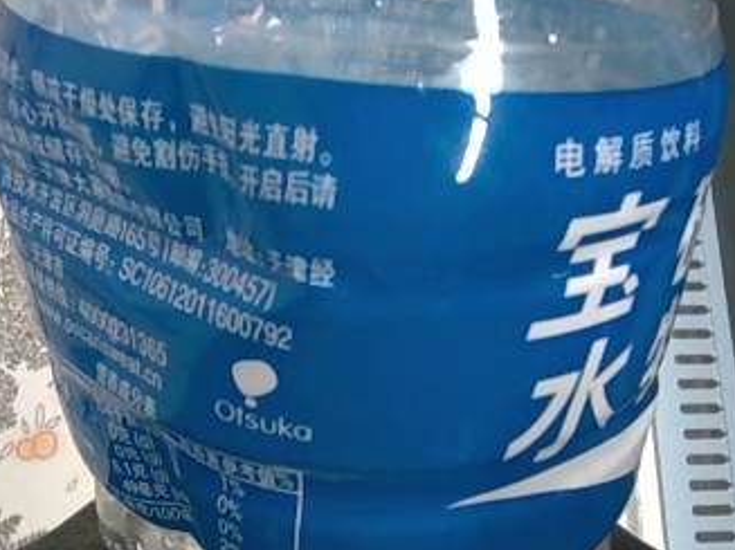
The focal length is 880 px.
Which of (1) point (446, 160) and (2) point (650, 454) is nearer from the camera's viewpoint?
(1) point (446, 160)

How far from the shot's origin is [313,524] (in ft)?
0.22

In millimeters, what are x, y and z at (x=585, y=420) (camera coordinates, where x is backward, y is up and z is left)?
(-68, -11, -17)

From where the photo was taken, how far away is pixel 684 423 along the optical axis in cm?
37.7

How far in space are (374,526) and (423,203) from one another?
0.03 metres

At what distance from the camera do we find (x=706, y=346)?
39.0 centimetres

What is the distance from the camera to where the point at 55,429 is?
1.148 ft

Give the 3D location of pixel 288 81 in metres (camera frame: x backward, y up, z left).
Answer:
(-0.054, 0.011, 0.005)

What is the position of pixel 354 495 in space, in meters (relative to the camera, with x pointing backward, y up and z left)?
(-0.065, -0.017, 0.001)

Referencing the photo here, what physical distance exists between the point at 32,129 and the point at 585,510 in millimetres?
54

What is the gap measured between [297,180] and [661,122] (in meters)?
0.02

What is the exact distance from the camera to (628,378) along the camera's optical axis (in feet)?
0.23

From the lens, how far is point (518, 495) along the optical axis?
68mm

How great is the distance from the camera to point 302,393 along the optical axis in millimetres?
62

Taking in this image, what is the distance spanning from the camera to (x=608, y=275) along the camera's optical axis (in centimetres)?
6.2

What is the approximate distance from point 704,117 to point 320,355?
32mm

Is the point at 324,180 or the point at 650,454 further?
the point at 650,454

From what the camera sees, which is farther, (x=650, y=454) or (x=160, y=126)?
(x=650, y=454)

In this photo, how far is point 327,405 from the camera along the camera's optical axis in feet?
0.20

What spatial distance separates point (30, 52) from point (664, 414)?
14.00 inches
